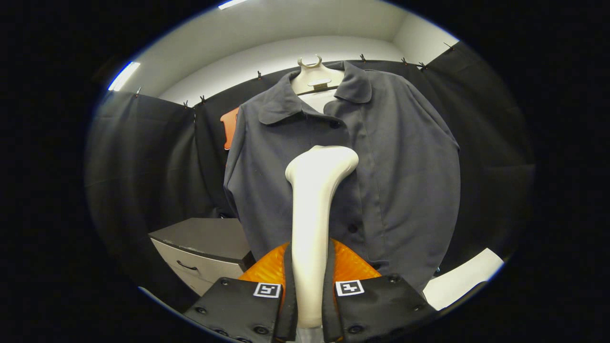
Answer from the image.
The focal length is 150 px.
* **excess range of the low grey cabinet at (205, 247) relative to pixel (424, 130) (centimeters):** 7.7
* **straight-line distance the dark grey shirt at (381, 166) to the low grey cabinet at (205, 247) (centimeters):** 46.4
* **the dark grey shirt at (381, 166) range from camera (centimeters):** 23.2
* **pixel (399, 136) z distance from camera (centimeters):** 22.6
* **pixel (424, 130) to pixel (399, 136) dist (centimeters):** 5.9
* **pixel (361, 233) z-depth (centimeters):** 22.8
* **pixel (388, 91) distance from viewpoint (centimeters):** 23.1
